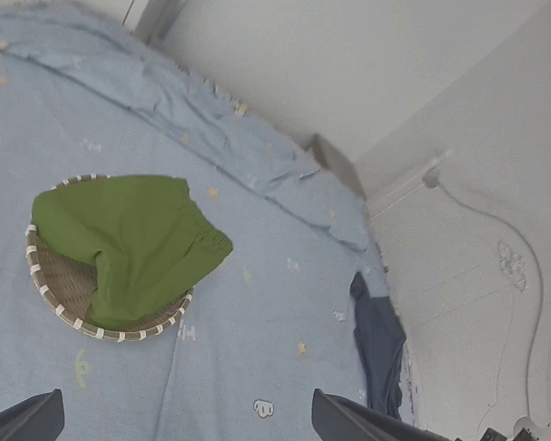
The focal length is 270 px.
How much more remote from the camera is pixel (367, 155) than pixel (23, 385), in millimetres?

1860 millimeters

Tell me how far into the scene pixel (348, 114) sits, measured from the camera. (Unit: millimetres)

1852 millimeters

I'd like the distance from the camera to pixel (23, 351). (Unit: millimetres)

221 millimeters

Give the depth of pixel (67, 275) relative to the camera. (Unit: millimetres)

294 millimeters

Could you estimate how far pixel (385, 127) is from the camera, in millimetres?

1943 millimeters

Tell me the distance from the viewpoint to pixel (110, 154). (Unit: millimetres)

523 millimeters

